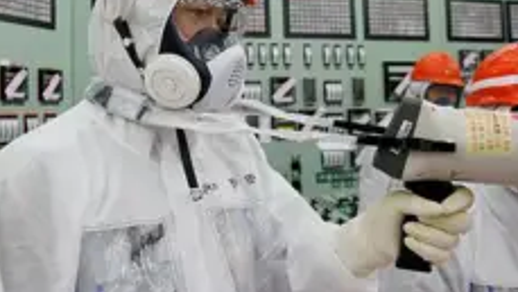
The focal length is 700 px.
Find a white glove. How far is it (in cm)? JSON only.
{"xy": [417, 236], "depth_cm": 106.1}
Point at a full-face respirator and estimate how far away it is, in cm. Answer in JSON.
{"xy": [197, 55], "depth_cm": 114.3}
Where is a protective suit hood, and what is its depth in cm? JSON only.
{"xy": [139, 12], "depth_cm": 114.6}
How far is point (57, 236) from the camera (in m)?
1.06
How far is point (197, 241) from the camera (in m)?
1.09
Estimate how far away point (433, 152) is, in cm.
102.8
